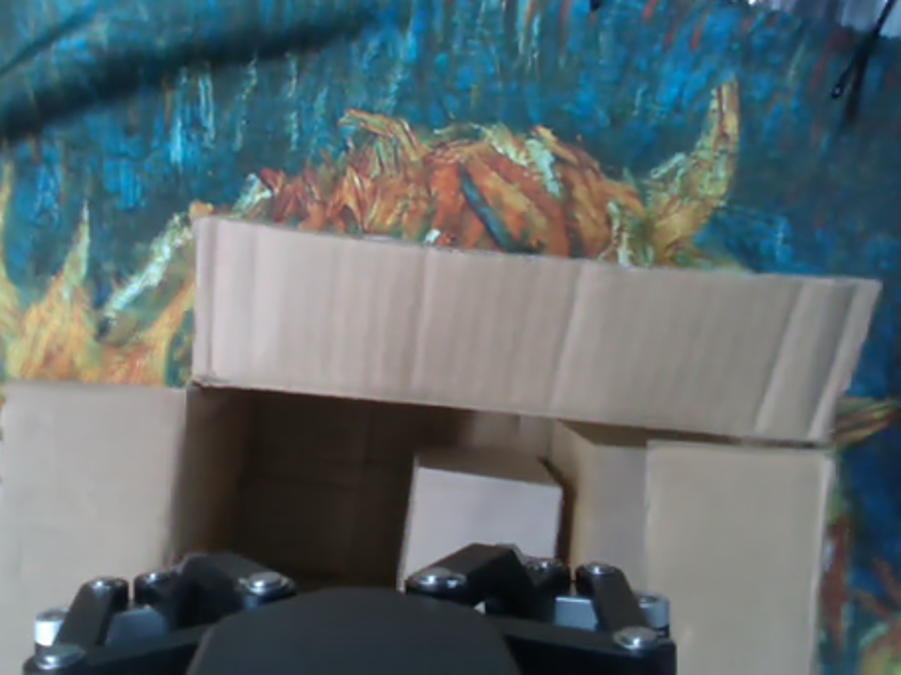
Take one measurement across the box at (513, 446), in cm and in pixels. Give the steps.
Physical size ≈ 25.7 cm
Edges: (2, 446), (824, 446)
Apparent size = 824 − 2 = 822 px
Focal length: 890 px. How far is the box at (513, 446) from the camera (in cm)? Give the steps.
Distance from the camera = focal length × physical size ÷ apparent size = 890 × 25.7 ÷ 822 = 27.8 cm
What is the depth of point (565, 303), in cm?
26.3
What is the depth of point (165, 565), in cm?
29.0
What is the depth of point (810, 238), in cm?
41.7
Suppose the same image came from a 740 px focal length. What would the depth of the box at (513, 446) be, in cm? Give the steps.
Distance from the camera = focal length × physical size ÷ apparent size = 740 × 25.7 ÷ 822 = 23.1 cm
